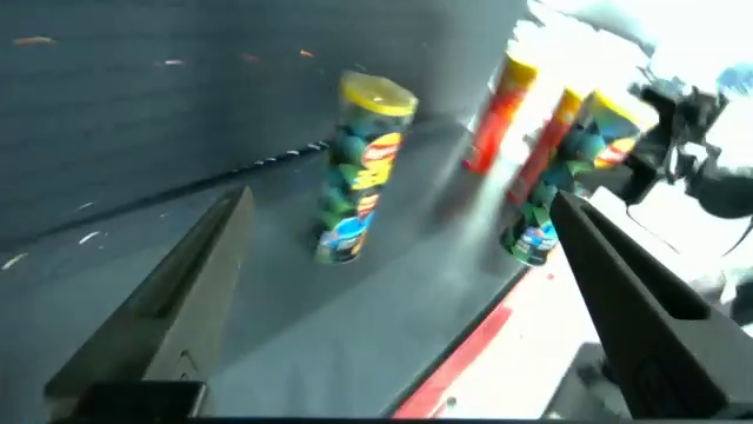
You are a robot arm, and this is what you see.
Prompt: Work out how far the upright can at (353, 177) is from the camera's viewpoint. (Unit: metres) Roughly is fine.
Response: 0.37 metres

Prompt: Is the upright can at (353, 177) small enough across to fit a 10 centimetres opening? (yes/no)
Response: Yes

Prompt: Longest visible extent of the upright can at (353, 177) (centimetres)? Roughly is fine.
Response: 21 centimetres

